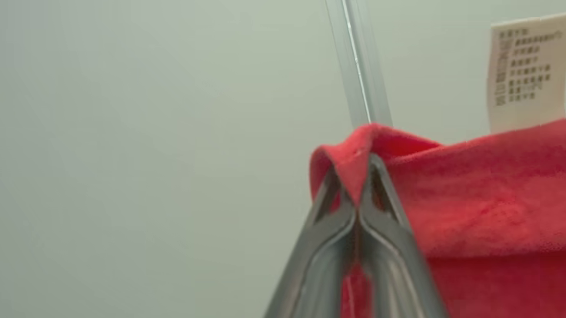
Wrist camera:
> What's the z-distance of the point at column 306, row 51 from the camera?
0.550 metres.
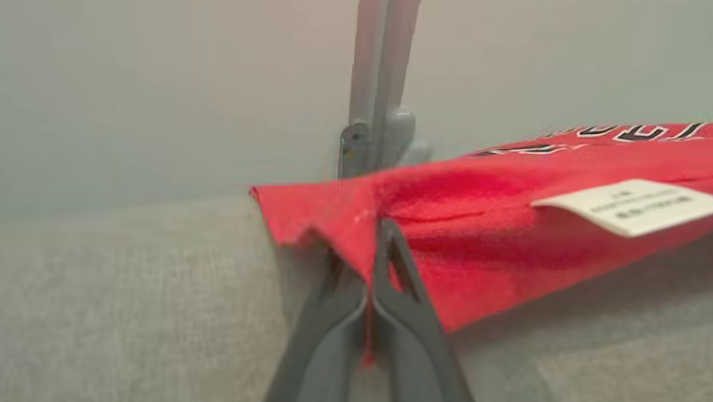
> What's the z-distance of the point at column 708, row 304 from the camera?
0.181 metres.
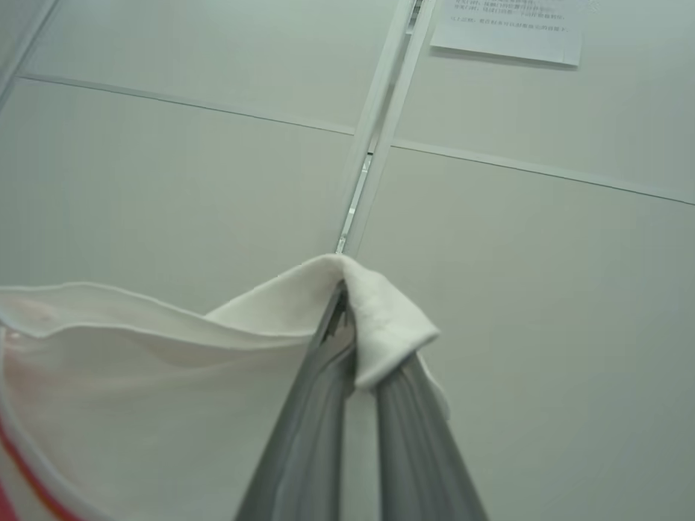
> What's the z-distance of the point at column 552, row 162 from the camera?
0.632 metres.
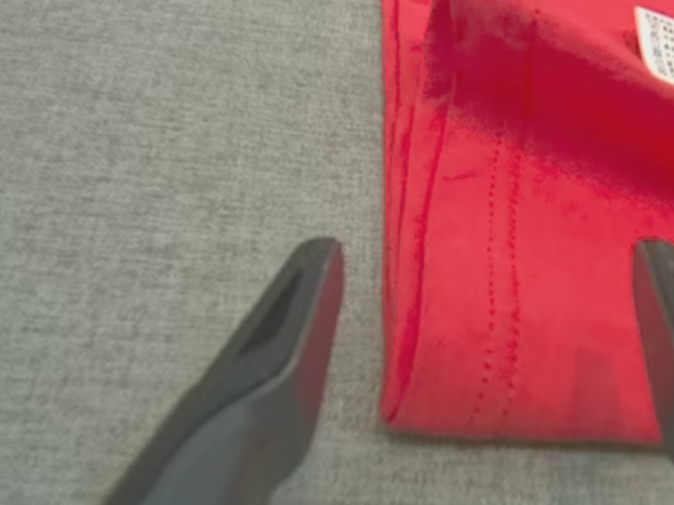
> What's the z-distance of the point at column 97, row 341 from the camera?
0.125 metres.
